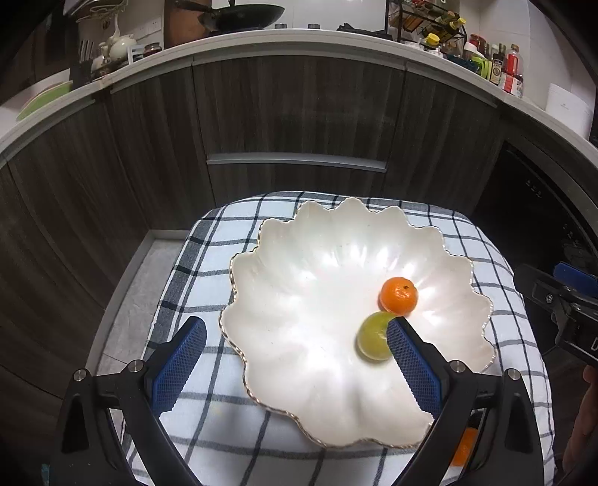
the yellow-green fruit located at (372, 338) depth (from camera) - 18.8 cm
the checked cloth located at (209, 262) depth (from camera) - 29.5 cm
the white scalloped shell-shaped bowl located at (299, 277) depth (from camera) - 27.3 cm
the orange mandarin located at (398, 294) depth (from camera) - 22.7 cm
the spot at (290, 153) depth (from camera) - 64.7 cm
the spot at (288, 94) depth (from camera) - 50.8 cm
